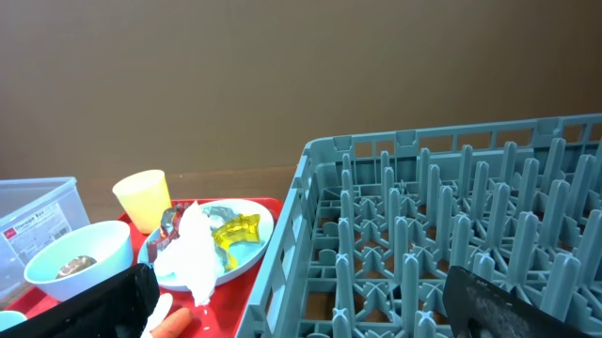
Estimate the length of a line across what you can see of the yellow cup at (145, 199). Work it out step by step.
Real span: about 6.7 cm
Opposite edges: (127, 212), (166, 186)
Apparent span = sqrt((166 - 127)^2 + (212 - 186)^2) = 47 px
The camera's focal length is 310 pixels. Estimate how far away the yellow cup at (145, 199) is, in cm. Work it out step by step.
Distance from the camera = focal length * real span / apparent span = 310 * 6.7 / 47 = 44.2 cm
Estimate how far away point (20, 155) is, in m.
0.773
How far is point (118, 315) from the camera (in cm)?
7.7
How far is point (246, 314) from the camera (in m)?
0.200
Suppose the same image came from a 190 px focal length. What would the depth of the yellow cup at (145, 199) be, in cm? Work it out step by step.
Distance from the camera = focal length * real span / apparent span = 190 * 6.7 / 47 = 27.1 cm
